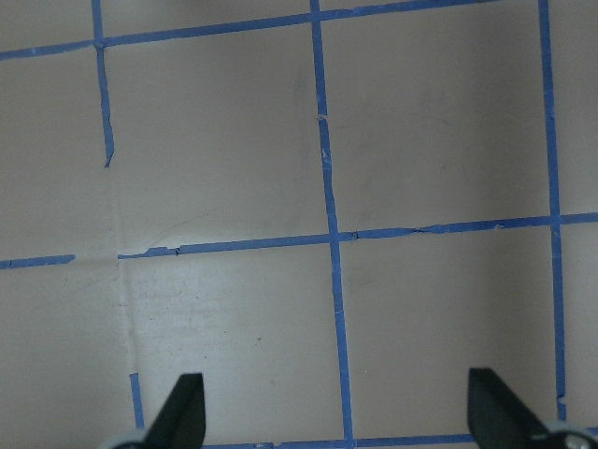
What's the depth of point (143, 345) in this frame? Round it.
Close to 51 cm.
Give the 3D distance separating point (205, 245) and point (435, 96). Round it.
They're about 30 cm apart.
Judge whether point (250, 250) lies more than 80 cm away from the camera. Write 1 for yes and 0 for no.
0
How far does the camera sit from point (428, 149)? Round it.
It's 47 cm away.
